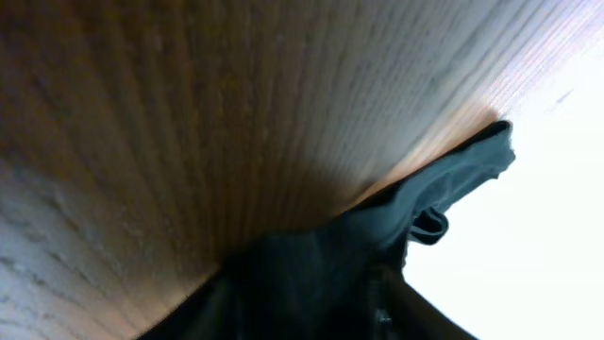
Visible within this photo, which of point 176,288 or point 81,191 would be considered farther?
point 176,288

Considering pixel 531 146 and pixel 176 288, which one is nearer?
pixel 176 288

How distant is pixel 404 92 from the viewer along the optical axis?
7.4cm

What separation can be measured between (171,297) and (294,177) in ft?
0.185

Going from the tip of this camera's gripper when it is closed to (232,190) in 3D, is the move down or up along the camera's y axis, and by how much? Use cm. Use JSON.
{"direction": "up", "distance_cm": 3.0}

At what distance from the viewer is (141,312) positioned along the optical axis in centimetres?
8.9

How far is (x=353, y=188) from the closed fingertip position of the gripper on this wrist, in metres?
0.035

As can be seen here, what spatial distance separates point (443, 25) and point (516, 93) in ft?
0.364

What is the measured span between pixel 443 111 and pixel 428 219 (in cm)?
9.3

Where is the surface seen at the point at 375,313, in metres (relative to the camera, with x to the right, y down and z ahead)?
(0.020, 0.041, 0.087)

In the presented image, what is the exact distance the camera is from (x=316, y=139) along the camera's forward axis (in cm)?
6.8

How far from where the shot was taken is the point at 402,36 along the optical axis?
0.057m

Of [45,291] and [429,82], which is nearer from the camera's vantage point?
[45,291]

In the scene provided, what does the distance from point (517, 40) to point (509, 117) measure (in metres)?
0.108

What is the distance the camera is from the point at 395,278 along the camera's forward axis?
8.2 cm

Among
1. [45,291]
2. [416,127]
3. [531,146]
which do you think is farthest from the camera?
[531,146]

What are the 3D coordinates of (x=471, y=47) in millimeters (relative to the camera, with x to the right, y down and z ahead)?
(42, -31, 77)

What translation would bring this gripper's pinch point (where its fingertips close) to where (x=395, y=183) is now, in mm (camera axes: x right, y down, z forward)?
(41, -28, 39)

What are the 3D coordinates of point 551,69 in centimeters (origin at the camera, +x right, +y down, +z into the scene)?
(12.5, -5.1, 15.3)

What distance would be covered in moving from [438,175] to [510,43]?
76 millimetres

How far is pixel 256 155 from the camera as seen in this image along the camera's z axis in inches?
2.36

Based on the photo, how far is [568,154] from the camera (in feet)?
1.325

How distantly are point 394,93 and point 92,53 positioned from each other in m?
0.060

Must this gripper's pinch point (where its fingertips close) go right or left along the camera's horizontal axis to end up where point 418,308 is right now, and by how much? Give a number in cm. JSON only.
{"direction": "right", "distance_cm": 2.6}

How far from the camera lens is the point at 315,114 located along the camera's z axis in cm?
6.1

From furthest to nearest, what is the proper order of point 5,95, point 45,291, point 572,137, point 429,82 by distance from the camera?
1. point 572,137
2. point 429,82
3. point 45,291
4. point 5,95

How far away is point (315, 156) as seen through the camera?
0.074m
